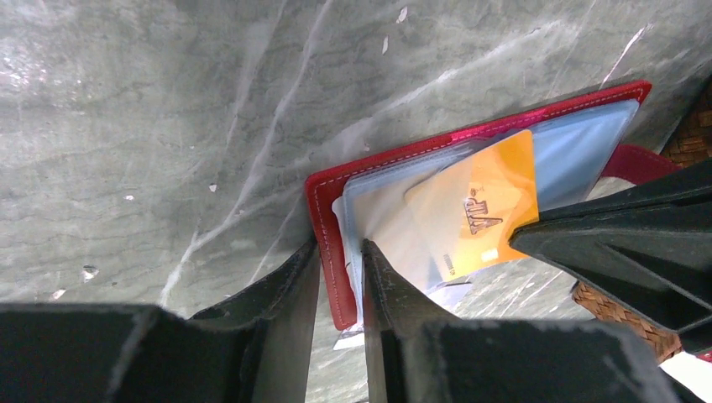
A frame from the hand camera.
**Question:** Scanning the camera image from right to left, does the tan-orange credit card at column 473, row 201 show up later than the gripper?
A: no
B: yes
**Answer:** A

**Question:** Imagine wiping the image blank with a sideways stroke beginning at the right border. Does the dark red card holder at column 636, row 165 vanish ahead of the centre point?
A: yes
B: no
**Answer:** A

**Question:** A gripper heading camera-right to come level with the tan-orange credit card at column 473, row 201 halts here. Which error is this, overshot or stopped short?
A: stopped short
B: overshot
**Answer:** A

